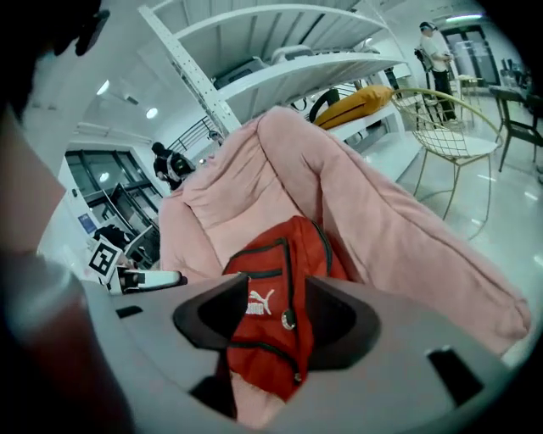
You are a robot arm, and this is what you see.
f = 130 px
Operator: Can you tell if point (167, 280) is closer to the camera than point (315, 180)?
(A) No (B) Yes
Robot: B
Operator: For point (340, 231) and point (208, 105), which is farther from the camera?
(A) point (340, 231) (B) point (208, 105)
Robot: B
Operator: dist point (360, 209) to point (176, 256)?
(A) 812 millimeters (B) 496 millimeters
Robot: B
Operator: Quick one: depth of point (176, 256)?
(A) 336 millimeters (B) 88 millimeters (C) 172 millimeters
Robot: A
Operator: how far away is point (340, 231) from point (280, 191)
(A) 332 millimeters (B) 488 millimeters (C) 717 millimeters (D) 226 millimeters
Robot: D
Operator: Depth ordering question: point (280, 191) in front of point (360, 209) relative to the camera?
(A) Yes (B) No
Robot: B
